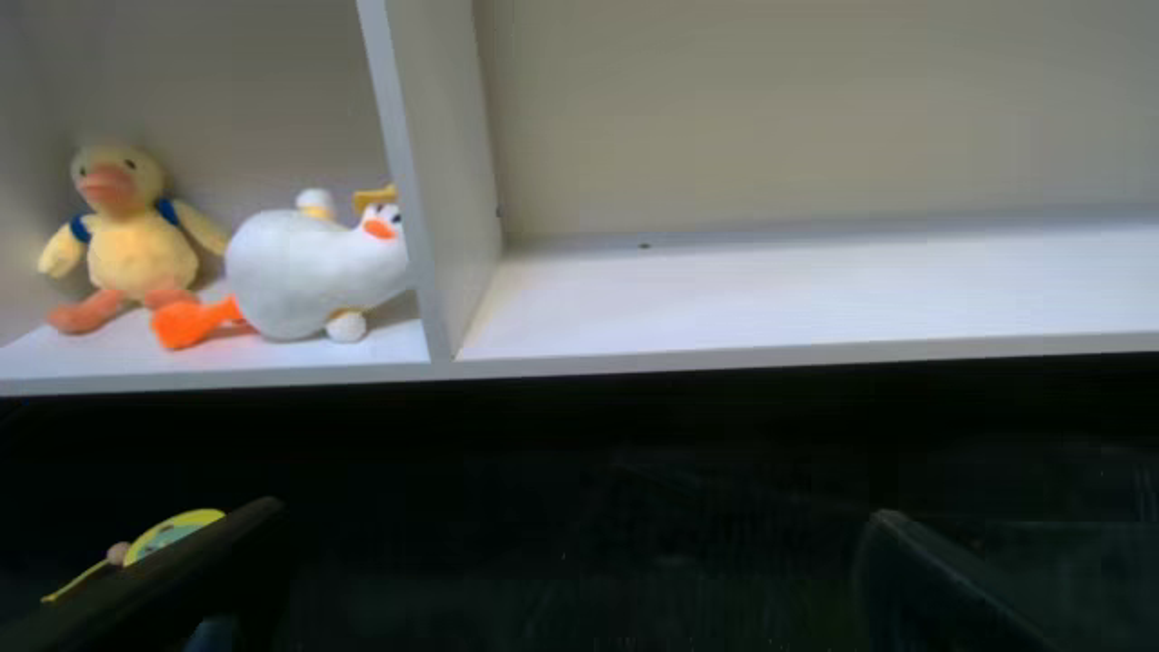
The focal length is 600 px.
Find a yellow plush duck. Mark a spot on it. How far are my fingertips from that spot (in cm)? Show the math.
Where the fingertips would meet: pixel (578, 513), depth ≈ 9.9 cm
Yellow plush duck: pixel (142, 259), depth ≈ 40.7 cm
Forward = object depth - fingertip depth = 40.7 - 9.9 = 30.8 cm
Right of the fingertips ≈ -30.0 cm
Down from the fingertips ≈ -8.0 cm
Distance = √(forward² + right² + down²) = √(30.8² + (-30.0)² + (-8.0)²) = 43.7 cm
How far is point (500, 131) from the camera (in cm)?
43.8
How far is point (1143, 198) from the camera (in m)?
0.441
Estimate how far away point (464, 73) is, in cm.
37.7
